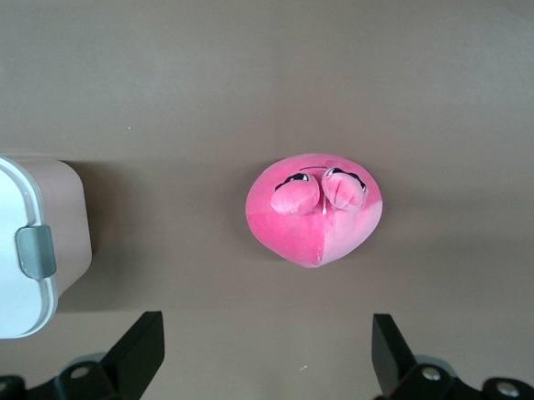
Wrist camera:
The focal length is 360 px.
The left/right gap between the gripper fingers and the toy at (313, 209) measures 0.035 metres to the right.
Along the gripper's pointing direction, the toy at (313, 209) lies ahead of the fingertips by 0.259 metres.
